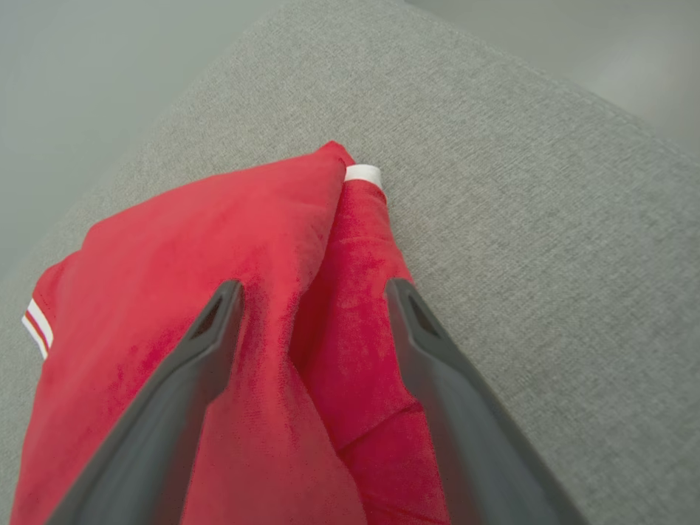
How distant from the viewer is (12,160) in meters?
0.47

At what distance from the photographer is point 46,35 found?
1.307ft

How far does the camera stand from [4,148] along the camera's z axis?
45.8 centimetres

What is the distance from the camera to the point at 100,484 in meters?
0.05

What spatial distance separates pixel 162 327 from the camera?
0.397ft

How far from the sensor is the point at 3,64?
392mm

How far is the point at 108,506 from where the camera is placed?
0.05m

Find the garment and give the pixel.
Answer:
[183,255]
